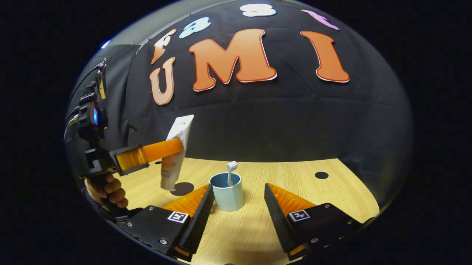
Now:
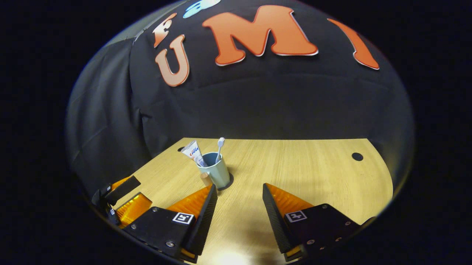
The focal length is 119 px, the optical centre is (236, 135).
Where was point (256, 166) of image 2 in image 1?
hidden
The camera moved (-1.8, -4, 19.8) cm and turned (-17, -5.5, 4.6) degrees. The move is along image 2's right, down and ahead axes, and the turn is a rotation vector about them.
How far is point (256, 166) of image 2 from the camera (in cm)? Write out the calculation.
Same point in image 1: hidden, so can't triangulate
Depth ~ 32.6 cm
